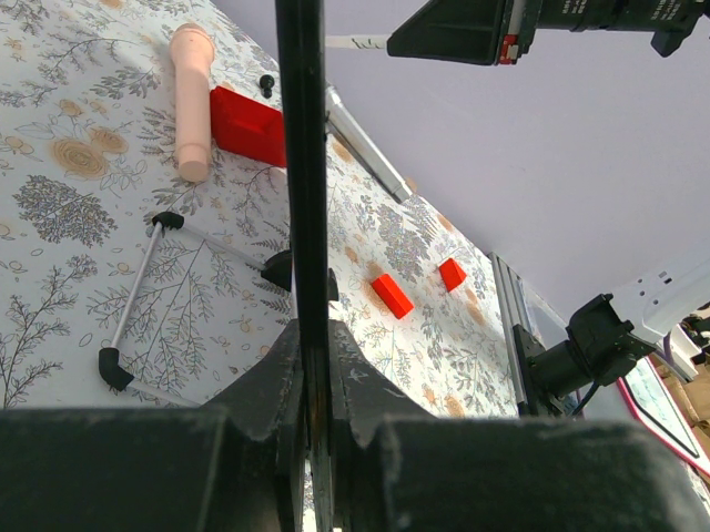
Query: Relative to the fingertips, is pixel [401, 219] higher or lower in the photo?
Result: higher
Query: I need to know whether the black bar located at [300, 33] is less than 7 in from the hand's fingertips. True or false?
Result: true
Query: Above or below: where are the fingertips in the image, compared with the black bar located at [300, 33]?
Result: below
